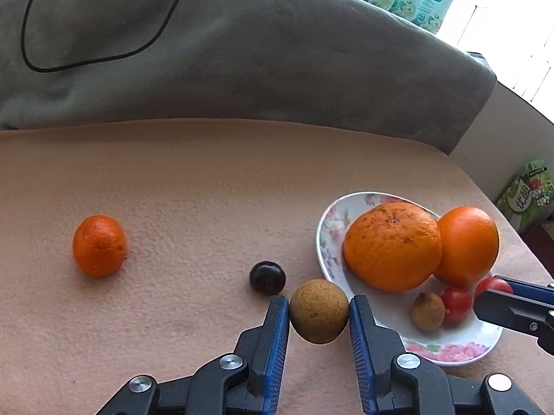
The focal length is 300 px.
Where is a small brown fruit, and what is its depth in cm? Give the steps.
Position in the image: (318, 304)
Endpoints: (298, 334), (339, 287)
Size in the image = √((339 - 298)² + (334 - 287)²) = 62 px
Actual size ≈ 2.5 cm
Distance from the camera = focal length · actual size / size in the image = 300 · 2.5 / 62 = 12.1 cm
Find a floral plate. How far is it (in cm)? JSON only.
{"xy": [463, 344], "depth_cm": 19.3}
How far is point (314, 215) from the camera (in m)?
0.281
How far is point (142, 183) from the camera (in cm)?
23.2
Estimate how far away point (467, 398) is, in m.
0.065
